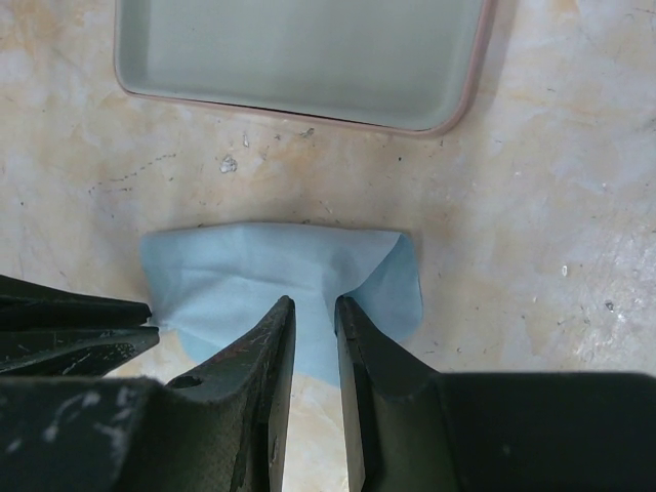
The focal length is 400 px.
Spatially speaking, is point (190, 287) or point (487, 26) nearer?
point (487, 26)

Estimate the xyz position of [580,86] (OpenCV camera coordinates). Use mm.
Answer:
(84, -54, 132)

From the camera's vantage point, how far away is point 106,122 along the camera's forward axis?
21.6cm

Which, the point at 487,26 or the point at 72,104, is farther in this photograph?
the point at 72,104

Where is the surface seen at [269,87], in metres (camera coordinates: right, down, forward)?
(-0.026, -0.071, 0.175)

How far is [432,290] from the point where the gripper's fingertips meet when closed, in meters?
0.047

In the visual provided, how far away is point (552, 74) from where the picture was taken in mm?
134

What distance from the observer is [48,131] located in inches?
9.25

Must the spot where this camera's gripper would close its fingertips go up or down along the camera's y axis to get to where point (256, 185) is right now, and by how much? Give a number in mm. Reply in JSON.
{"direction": "up", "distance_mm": 50}

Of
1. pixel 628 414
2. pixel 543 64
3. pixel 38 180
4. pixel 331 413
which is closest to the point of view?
pixel 628 414

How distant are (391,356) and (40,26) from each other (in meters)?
0.270

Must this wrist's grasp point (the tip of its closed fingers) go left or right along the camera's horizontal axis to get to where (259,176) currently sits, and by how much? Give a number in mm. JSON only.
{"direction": "left", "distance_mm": 27}

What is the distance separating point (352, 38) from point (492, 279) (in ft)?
0.357

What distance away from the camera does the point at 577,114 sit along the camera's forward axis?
0.133 meters

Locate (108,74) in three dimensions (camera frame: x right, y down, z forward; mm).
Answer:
(-117, -93, 211)

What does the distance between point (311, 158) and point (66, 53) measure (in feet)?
0.532

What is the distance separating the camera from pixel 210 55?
0.184 metres

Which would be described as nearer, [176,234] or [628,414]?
[628,414]

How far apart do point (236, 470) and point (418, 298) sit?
111mm

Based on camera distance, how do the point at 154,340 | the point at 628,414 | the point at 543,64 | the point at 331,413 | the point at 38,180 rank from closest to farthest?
the point at 628,414
the point at 543,64
the point at 331,413
the point at 154,340
the point at 38,180

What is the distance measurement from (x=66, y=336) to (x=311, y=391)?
0.354 feet

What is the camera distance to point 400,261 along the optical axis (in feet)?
0.507

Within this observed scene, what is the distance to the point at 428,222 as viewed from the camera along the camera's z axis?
0.157 meters

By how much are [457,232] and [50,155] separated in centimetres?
23.6

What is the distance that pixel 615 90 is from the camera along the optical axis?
0.128 metres

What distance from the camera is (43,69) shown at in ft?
0.752

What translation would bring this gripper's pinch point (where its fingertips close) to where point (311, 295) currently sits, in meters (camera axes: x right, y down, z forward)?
(-0.003, -0.001, 0.017)
